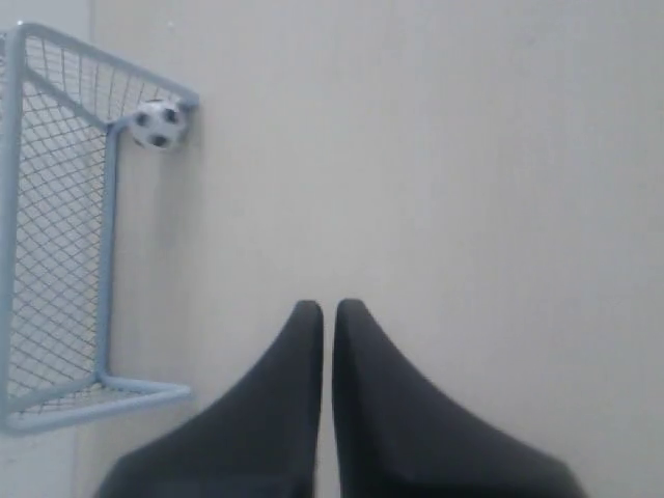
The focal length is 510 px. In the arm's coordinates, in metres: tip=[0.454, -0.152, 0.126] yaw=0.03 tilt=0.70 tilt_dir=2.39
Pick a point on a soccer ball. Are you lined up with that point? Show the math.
Soccer ball: at (158, 125)
Where the gripper would land if it went straight down: (488, 322)
Gap right in the picture ≈ -0.219 m
Gap up in the picture ≈ 0.129 m
Picture right, in the arm's axes = (cos(yaw), sin(yaw)) = (cos(0.03), sin(0.03)) = (1.000, 0.030)
Picture up, in the arm's axes = (-sin(yaw), cos(yaw)) = (-0.030, 1.000)
Move = gap right × picture right + gap up × picture up = -0.219 × (1.000, 0.030) + 0.129 × (-0.030, 1.000) = (-0.223, 0.122) m
New position = tip + move = (0.454, -0.152) + (-0.223, 0.122) = (0.231, -0.030) m
Length of the move = √((-0.223)² + 0.122²) = 0.254 m
Lined up (within 0.02 m)? 0.254 ≥ 0.02, so no
